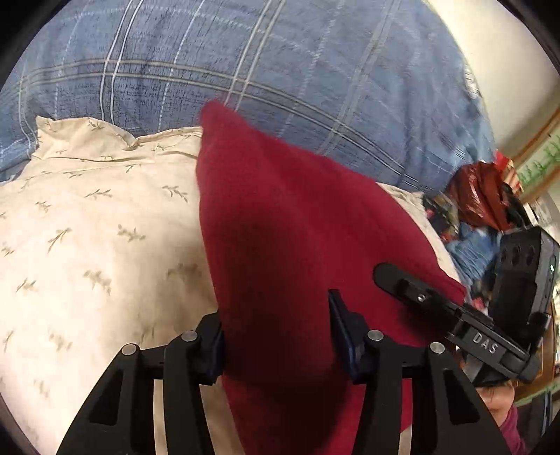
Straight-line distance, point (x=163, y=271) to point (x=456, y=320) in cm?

22.4 cm.

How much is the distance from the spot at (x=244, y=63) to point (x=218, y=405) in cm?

32.0 cm.

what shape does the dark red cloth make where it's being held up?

it makes a rounded, drooping fold that narrows toward the bottom.

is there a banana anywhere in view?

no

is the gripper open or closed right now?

closed on the dark red fabric

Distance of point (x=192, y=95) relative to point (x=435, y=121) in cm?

48.8 cm.

